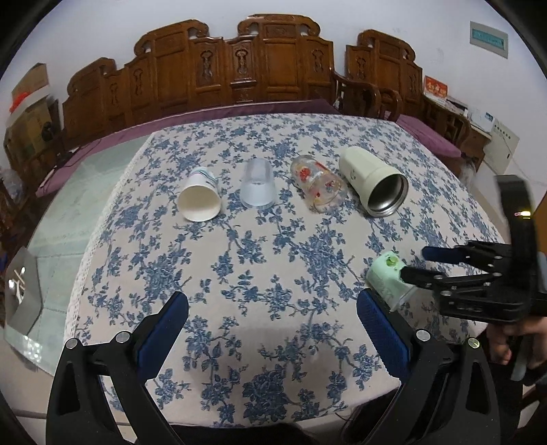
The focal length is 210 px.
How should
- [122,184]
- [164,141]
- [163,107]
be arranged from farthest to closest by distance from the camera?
[163,107] → [164,141] → [122,184]

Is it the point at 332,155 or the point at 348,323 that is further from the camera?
the point at 332,155

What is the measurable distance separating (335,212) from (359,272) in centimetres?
11.8

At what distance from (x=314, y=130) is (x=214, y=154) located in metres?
0.305

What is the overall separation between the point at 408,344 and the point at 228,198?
1.162 feet

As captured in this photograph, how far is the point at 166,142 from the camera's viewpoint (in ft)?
1.796

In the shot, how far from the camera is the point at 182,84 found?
1.003m

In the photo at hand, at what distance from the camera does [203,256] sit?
29.1 cm

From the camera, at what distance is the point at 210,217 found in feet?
1.097

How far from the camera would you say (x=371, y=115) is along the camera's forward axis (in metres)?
0.765

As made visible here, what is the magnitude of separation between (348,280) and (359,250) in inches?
2.24

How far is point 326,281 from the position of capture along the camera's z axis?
267 millimetres

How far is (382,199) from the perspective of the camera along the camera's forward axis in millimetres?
351

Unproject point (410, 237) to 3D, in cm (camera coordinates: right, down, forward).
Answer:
(24.0, 0.7, 31.4)

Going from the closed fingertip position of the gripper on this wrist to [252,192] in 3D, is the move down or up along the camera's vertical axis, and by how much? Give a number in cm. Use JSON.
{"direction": "up", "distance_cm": 10.0}

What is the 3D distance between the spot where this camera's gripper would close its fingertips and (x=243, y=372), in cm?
13.7

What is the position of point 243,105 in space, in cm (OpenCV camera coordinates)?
(-18.1, -77.5, 110.1)

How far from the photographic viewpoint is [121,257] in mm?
284

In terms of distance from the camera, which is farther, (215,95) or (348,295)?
(215,95)

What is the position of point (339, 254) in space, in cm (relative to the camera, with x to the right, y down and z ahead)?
(9.7, 3.1, 29.5)

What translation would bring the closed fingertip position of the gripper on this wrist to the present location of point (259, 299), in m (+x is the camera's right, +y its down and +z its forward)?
(-0.016, 0.047, 0.120)

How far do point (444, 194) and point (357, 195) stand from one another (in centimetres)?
27.8

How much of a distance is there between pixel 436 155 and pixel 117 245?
140.5 cm

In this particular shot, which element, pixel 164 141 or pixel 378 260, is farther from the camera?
pixel 164 141

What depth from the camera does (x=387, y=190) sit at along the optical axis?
346 mm

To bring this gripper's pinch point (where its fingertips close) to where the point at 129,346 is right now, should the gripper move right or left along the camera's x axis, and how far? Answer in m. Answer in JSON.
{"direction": "left", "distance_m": 0.057}

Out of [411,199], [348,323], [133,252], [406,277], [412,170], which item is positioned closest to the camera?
[406,277]
